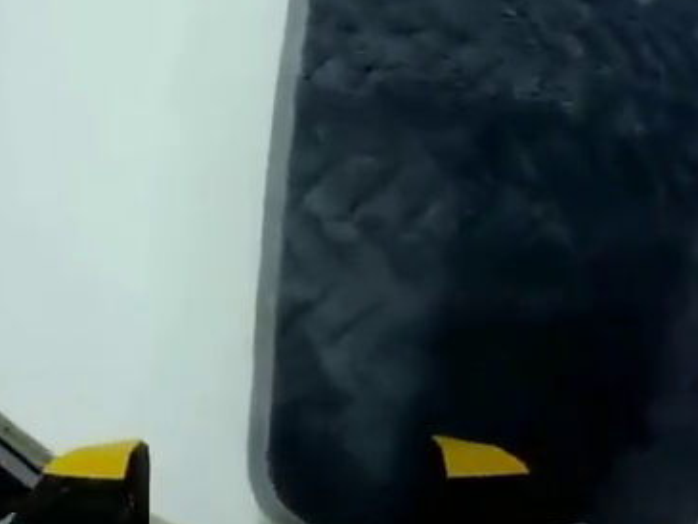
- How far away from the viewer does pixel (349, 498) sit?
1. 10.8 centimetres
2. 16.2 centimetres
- 2. 16.2 centimetres
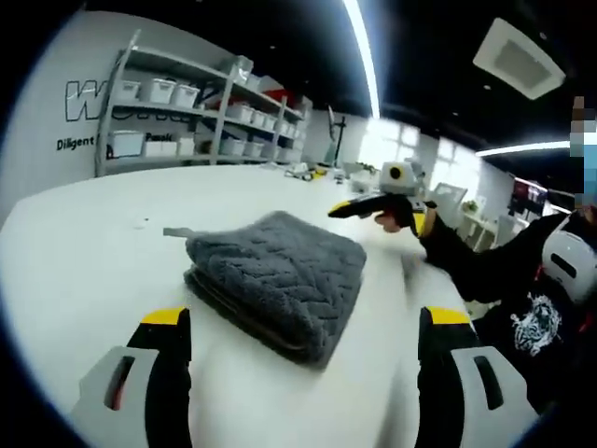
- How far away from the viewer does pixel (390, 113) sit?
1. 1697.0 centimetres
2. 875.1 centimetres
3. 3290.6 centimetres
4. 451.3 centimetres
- 4. 451.3 centimetres
